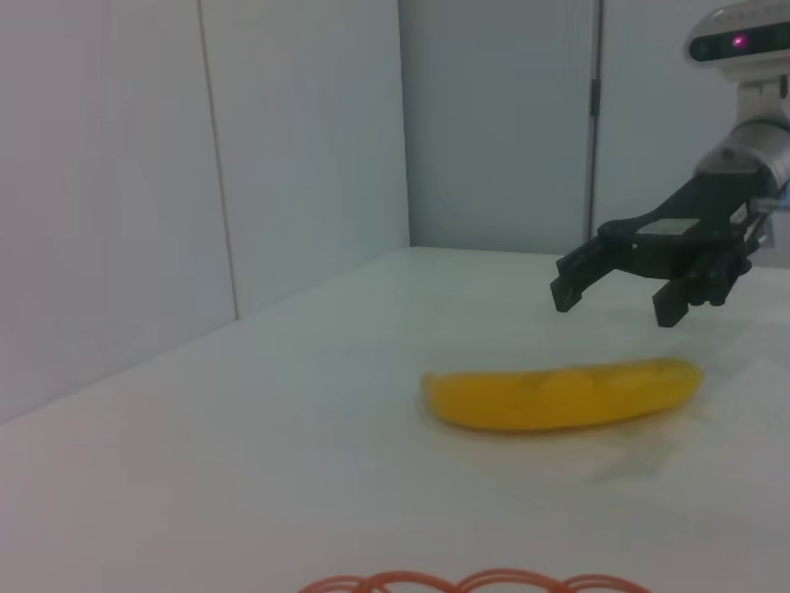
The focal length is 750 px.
Input: How long is the banana at column 562, row 393 in reality? A rough figure will do.
Output: 18 cm
Input: Let me know the depth of the banana at column 562, row 393. A rough figure will do.
Output: 45 cm
Input: teleop here, will the banana at column 562, row 393 fit between the pads at 8.8 cm open? Return a boolean.
Output: True
